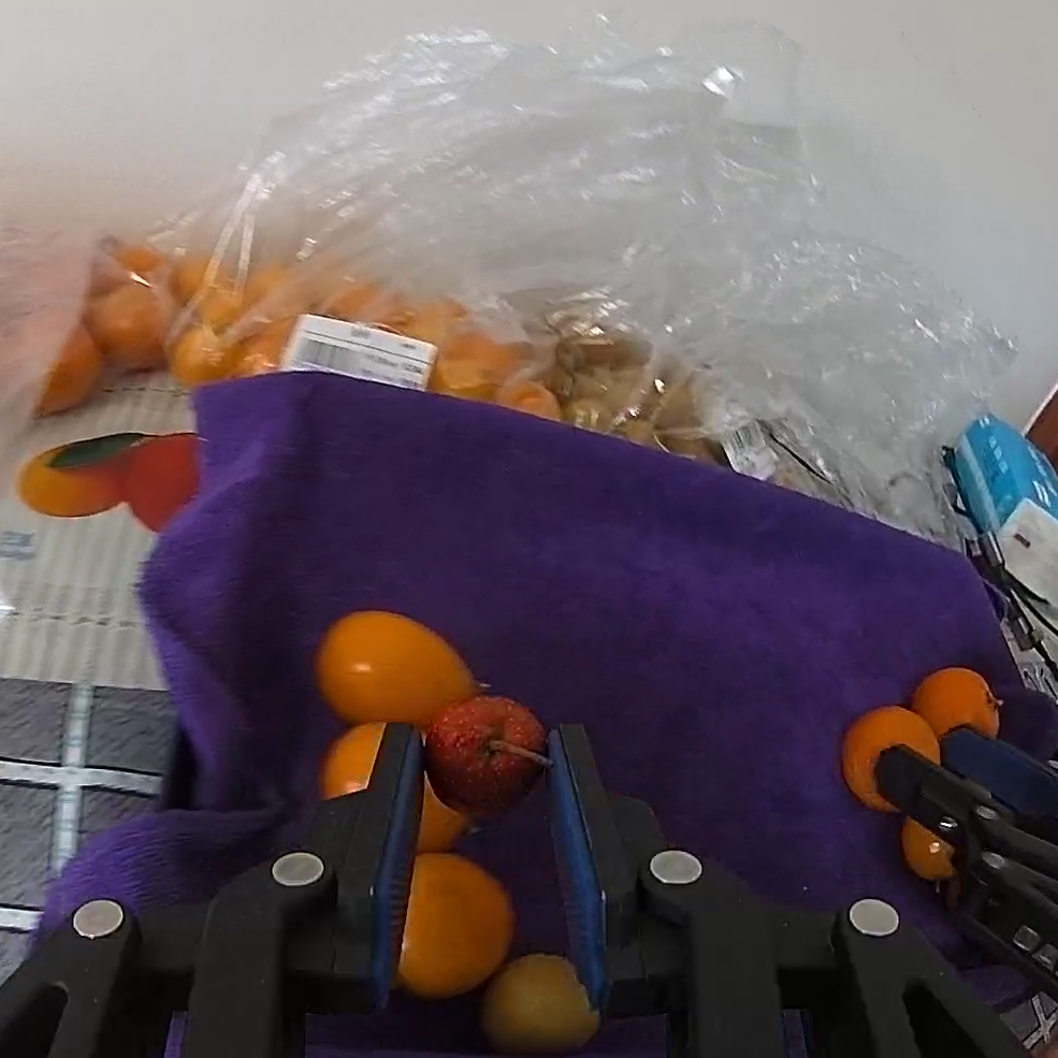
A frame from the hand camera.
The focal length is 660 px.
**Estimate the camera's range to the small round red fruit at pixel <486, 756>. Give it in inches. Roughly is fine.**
5 inches, roughly.

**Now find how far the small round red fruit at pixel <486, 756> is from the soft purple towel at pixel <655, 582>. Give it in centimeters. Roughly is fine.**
Approximately 14 centimeters.

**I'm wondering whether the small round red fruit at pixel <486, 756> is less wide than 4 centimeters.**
Yes.

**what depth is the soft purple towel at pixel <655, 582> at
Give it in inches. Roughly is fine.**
The camera is 10 inches from the soft purple towel at pixel <655, 582>.

